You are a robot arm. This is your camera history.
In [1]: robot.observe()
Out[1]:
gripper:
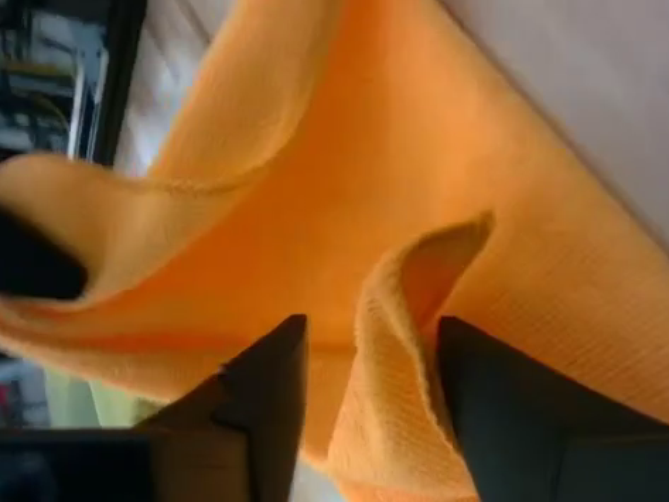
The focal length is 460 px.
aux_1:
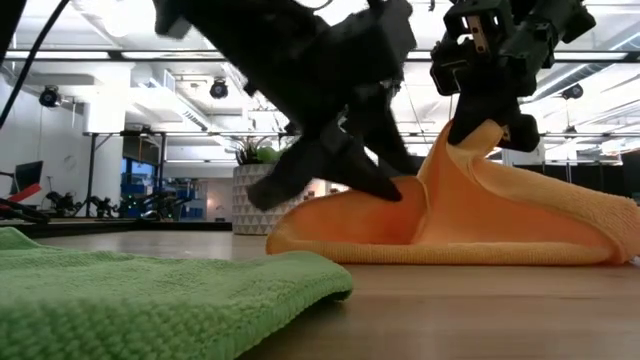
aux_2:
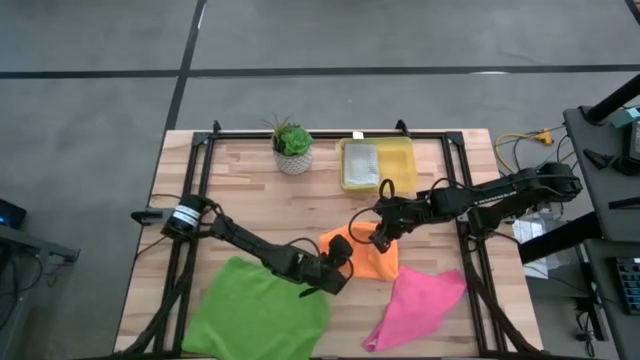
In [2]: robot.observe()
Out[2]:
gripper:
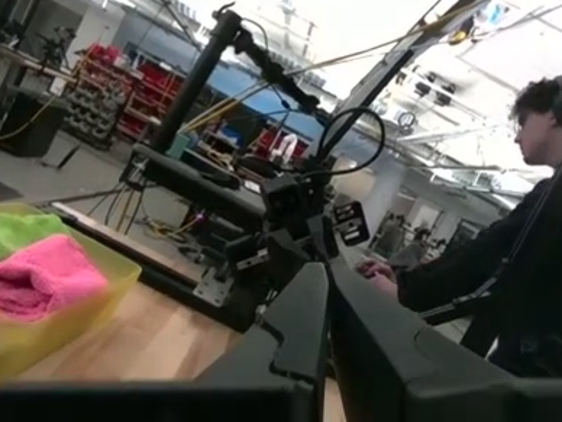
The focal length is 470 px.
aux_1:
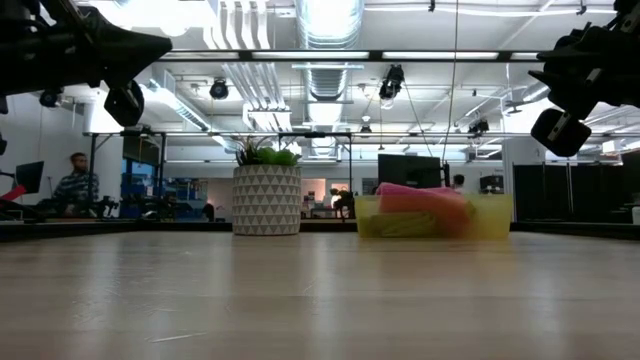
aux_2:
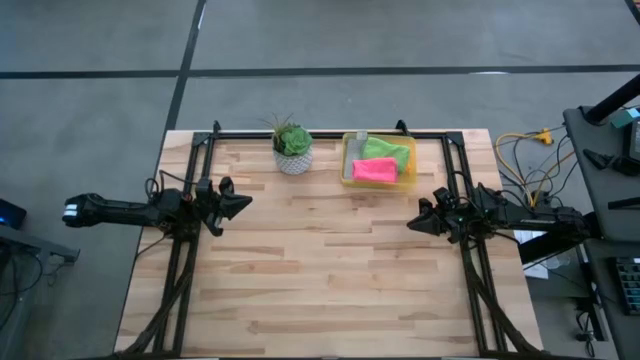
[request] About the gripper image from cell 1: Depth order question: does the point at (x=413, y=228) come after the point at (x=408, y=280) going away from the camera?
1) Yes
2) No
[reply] 1)
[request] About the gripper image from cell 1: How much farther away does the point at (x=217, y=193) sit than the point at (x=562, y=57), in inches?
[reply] 1.0 inches.
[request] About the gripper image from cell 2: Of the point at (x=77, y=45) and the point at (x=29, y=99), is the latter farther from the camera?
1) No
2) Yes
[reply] 1)
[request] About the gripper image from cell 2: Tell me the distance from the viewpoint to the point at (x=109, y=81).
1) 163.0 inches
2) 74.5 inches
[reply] 1)
